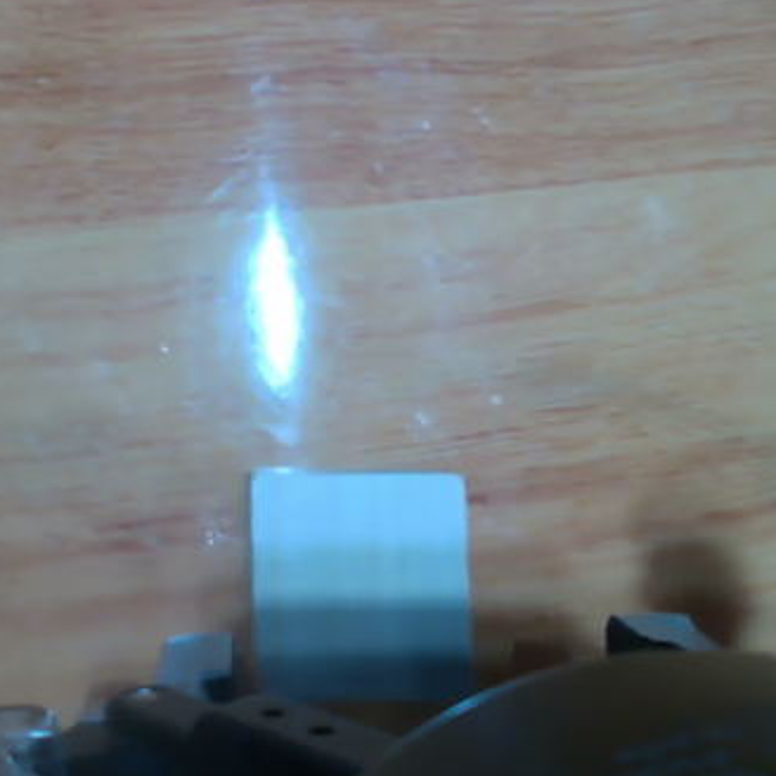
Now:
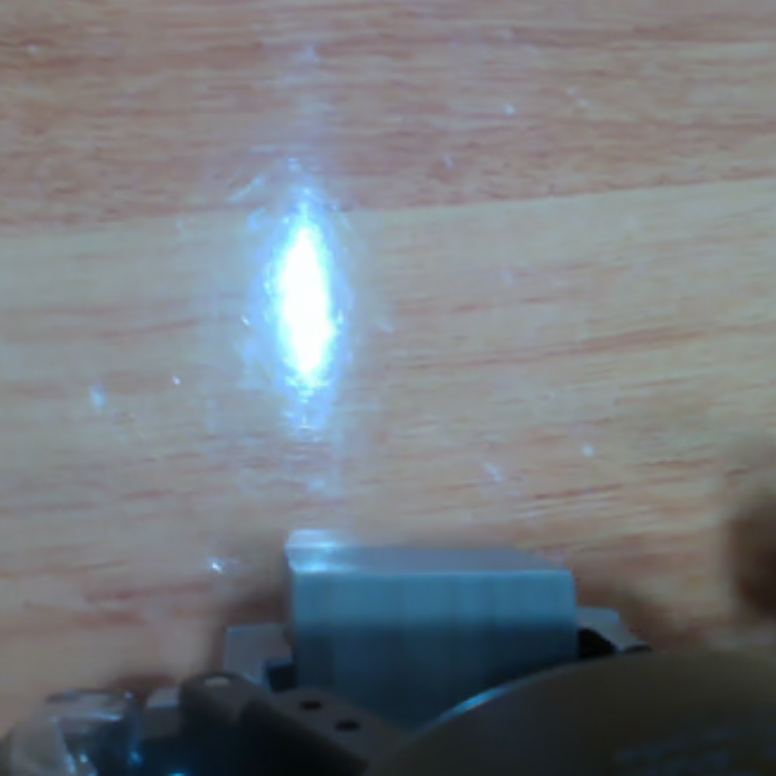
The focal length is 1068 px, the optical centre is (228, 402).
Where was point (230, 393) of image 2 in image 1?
[209, 359]
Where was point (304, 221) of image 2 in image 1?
[265, 218]
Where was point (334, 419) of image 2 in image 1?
[294, 379]
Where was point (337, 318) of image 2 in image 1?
[294, 297]
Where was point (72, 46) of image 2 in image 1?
[74, 79]
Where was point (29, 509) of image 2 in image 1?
[47, 456]
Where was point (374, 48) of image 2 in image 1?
[320, 78]
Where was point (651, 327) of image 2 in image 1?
[545, 299]
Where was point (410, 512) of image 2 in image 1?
[355, 451]
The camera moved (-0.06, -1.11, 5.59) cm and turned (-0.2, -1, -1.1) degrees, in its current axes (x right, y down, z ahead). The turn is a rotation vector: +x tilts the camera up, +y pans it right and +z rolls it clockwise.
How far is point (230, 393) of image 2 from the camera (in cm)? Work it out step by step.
Match in image 1: (209, 359)
Lens distortion: small
Without the rotation = (209, 359) rotated by (0.2, 1, 1.1) degrees = (229, 355)
Shift in y = 355 - 393 = -38 px
Pixels from centre = 355 - 402 = -47 px
Depth = (focal length × move down - pixels from centre × move ahead) / shift = (1068 × (-1.11) - (-47) × 5.59) / (-38) = (-1185.48 - (-262.73)) / (-38) = -922.75 / (-38) = 24.3 cm
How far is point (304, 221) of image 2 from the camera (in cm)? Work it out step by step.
Match in image 1: (265, 218)
Lens distortion: small
Without the rotation = (265, 218) rotated by (0.2, 1, 1.1) degrees = (287, 215)
Shift in x = 287 - 304 = -17 px
Pixels from centre = 287 - 228 = 59 px
Depth = (focal length × move right - pixels from centre × move ahead) / shift = (1068 × (-0.06) - 59 × 5.59) / (-17) = (-64.08 - 329.81) / (-17) = -393.89 / (-17) = 23.2 cm
